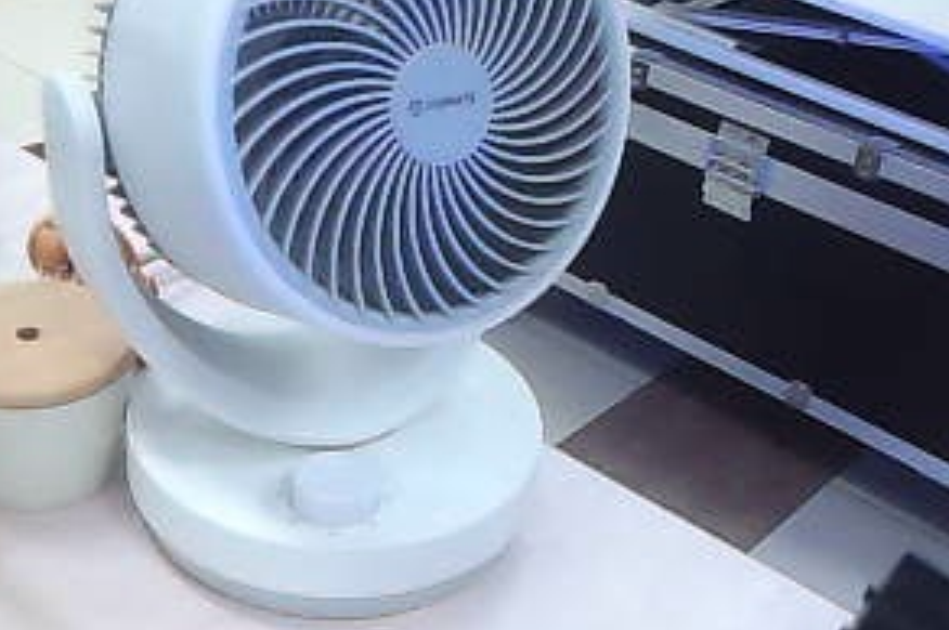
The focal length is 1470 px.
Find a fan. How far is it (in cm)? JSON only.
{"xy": [352, 112], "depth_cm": 55.8}
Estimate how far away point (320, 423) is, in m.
0.69
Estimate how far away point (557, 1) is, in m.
0.58
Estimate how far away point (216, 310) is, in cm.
69.4
